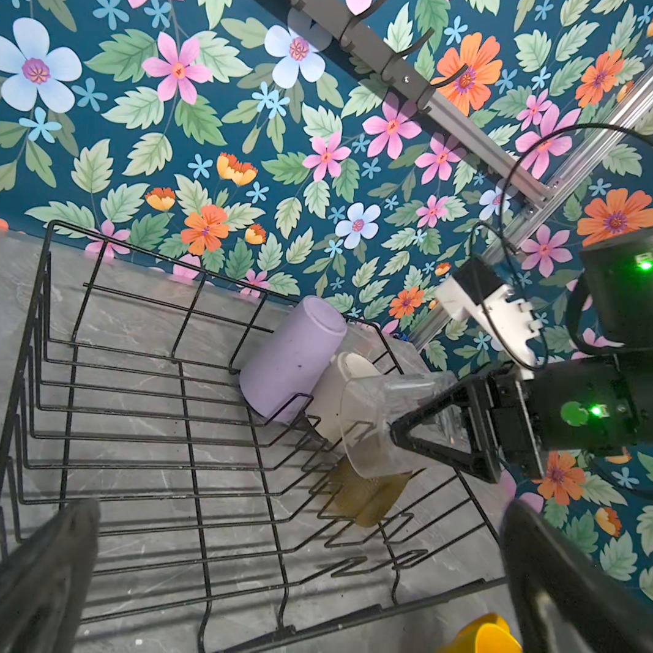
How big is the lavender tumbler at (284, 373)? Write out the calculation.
Real size ≈ 14.7 cm
Opposite edges: (254, 409), (338, 312)
Size in pixels = √((338 - 254)² + (409 - 312)²) = 128 px
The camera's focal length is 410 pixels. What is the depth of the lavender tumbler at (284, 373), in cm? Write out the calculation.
Distance from the camera = focal length × real size / size in pixels = 410 × 14.7 / 128 = 47.1 cm
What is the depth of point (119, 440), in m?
0.39
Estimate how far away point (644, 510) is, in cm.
64.0
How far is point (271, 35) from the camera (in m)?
0.50
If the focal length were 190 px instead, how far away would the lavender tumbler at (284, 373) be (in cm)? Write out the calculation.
Distance from the camera = focal length × real size / size in pixels = 190 × 14.7 / 128 = 21.8 cm
